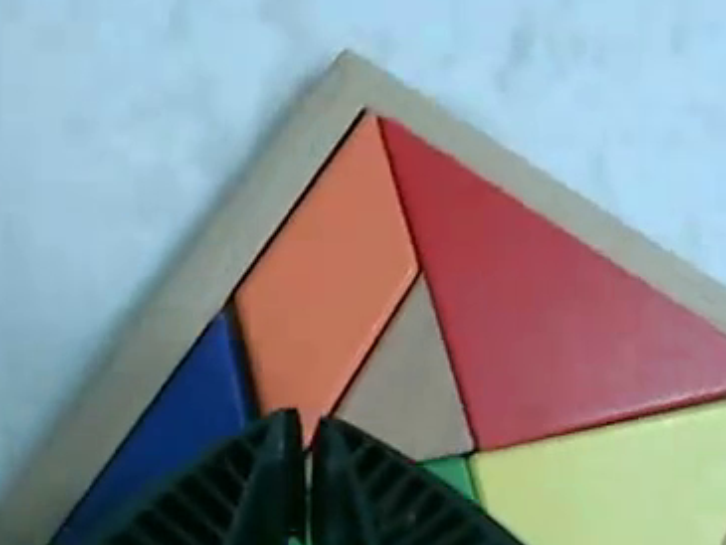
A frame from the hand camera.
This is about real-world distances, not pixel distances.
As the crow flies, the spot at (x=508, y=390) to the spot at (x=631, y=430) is 0.024 m.
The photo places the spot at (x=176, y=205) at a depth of 0.168 m.
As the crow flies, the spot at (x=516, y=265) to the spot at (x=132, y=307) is 0.071 m.
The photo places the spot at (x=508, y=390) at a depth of 0.159 m.
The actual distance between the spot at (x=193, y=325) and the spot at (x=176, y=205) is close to 0.025 m.
